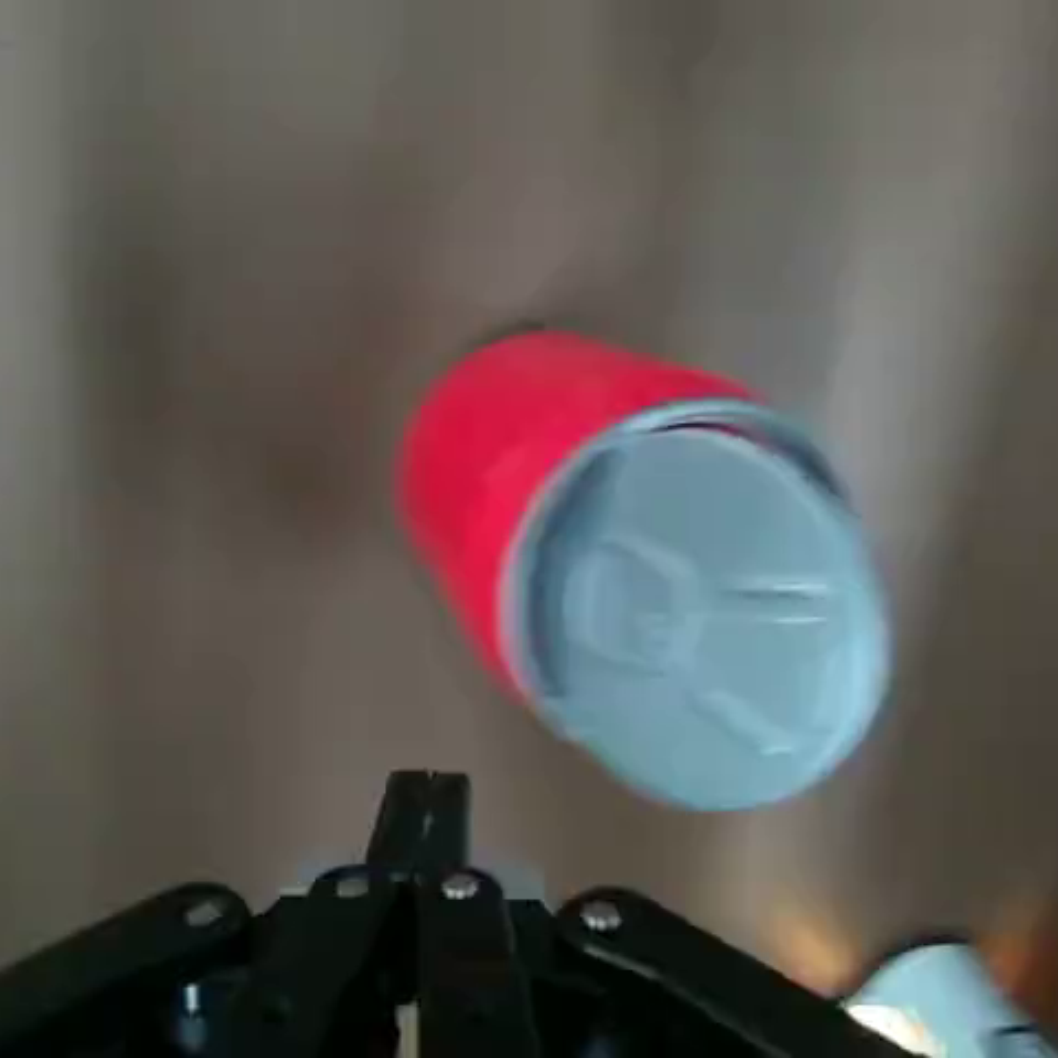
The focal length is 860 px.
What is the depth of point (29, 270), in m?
0.443
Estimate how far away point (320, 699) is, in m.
0.562
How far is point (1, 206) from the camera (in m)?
0.431
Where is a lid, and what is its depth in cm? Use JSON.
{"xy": [702, 618], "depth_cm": 38.1}
